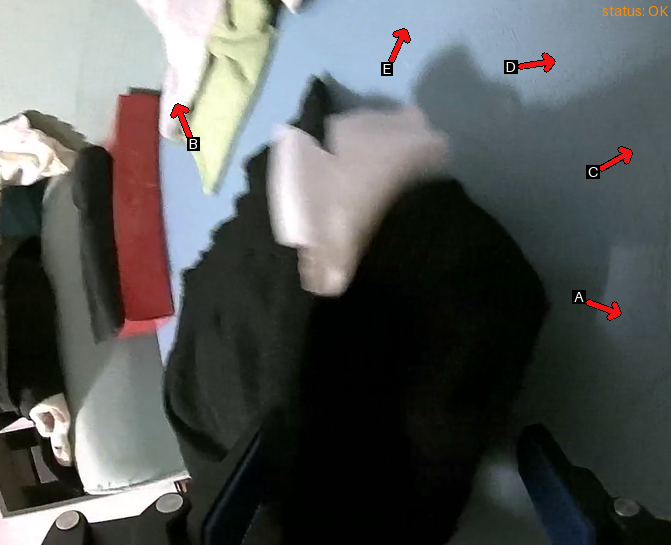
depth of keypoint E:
14 centimeters
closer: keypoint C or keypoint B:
keypoint C
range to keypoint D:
9 centimeters
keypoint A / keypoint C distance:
4 centimeters
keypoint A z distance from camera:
8 centimeters
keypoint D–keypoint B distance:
33 centimeters
